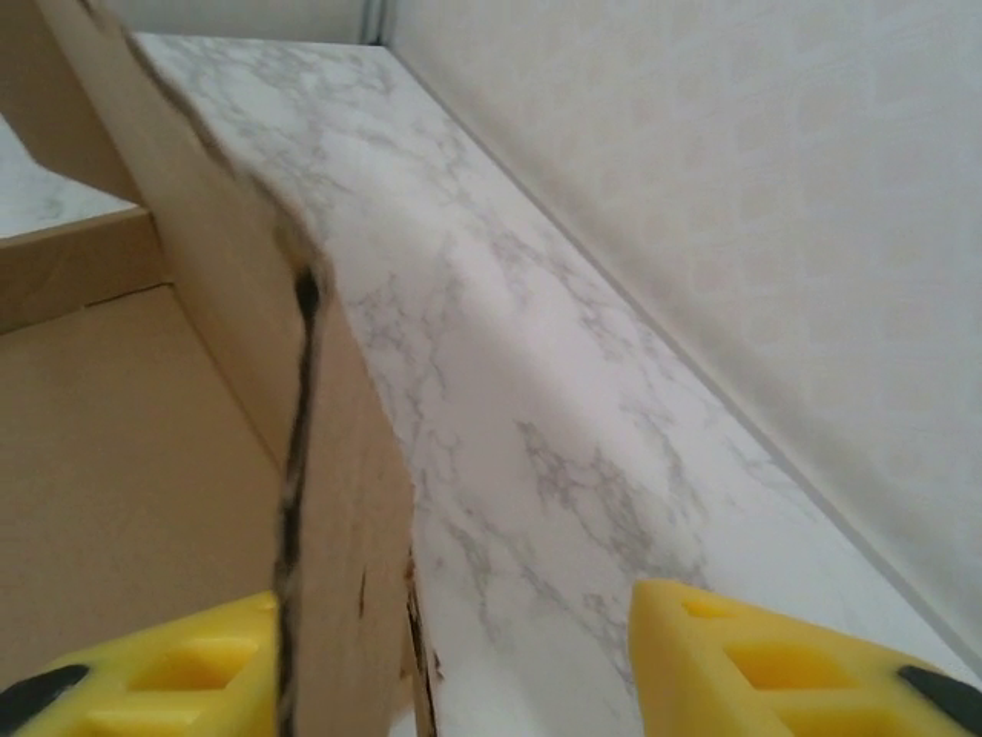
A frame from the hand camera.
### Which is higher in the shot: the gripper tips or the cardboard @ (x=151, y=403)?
The cardboard @ (x=151, y=403) is higher in the shot.

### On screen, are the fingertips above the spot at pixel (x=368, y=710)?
Yes.

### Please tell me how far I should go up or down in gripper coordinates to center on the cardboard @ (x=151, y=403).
Go 7 centimetres down.

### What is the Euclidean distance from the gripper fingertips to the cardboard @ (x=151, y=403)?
My estimate: 29 centimetres.

